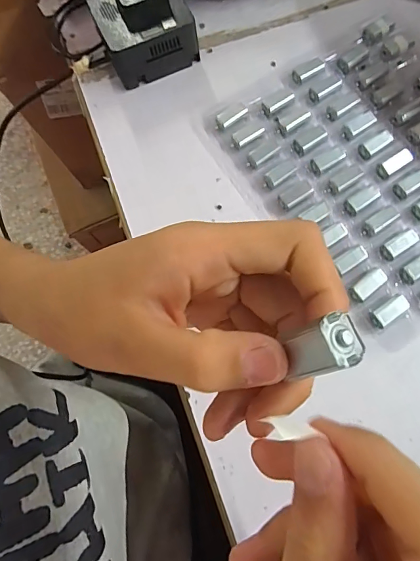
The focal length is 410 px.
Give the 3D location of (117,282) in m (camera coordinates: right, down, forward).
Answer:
(-0.031, 0.001, 0.140)

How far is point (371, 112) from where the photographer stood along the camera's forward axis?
0.345 meters

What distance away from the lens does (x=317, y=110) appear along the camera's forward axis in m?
0.355

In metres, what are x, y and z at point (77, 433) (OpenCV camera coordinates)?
(-0.081, 0.095, 0.262)

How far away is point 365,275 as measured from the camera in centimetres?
30.7

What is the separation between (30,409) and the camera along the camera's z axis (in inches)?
9.17

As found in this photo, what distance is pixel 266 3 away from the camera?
0.403 meters

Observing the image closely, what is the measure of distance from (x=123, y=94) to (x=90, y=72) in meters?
0.037

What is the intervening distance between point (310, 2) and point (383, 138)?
0.175m

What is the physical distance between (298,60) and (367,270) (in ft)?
0.687

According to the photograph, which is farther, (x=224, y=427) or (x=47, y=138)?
(x=47, y=138)

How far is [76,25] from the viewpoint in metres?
0.411

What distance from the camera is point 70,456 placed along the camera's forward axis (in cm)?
24.6

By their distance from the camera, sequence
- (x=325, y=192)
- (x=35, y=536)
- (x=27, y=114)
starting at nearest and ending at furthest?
(x=35, y=536) < (x=325, y=192) < (x=27, y=114)

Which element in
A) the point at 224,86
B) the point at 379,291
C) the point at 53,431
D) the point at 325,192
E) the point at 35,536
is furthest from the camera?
the point at 224,86

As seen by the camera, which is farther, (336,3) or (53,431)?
(336,3)

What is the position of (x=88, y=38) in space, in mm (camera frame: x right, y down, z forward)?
(-117, -235, 405)

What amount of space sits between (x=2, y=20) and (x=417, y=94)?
43.1 centimetres

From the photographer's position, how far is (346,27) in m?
0.378

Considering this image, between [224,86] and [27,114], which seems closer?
[224,86]

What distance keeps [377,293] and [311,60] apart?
0.736 ft

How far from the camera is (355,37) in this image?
37.3 cm

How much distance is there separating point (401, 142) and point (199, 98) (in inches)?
7.27
